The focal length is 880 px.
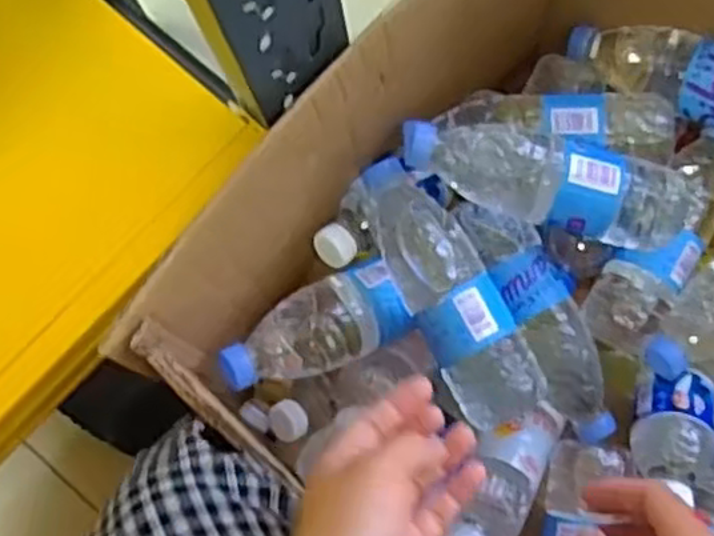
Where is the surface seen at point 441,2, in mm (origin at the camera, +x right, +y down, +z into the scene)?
(58, -177, 587)

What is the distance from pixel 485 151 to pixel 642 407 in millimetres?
227

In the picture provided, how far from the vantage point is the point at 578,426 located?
0.662 meters

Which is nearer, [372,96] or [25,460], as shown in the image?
[372,96]

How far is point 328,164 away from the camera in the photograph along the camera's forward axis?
2.089ft

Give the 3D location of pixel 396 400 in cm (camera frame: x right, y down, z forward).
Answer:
(2.1, 6.6, 43.3)

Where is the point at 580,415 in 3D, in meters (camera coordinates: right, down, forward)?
(0.174, 0.114, 0.662)

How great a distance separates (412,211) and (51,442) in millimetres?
503

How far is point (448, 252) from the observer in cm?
62.7

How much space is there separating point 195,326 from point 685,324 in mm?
369

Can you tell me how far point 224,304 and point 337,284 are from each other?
8.7 centimetres

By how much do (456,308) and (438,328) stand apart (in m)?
0.021

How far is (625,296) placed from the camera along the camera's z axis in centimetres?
67.1

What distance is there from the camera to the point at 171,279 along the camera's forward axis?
540 millimetres

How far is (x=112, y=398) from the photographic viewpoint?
3.126 ft

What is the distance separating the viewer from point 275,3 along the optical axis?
47.5 cm

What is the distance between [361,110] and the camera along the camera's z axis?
616 millimetres

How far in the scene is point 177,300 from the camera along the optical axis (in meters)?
0.563

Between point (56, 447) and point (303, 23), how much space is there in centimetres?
59.7
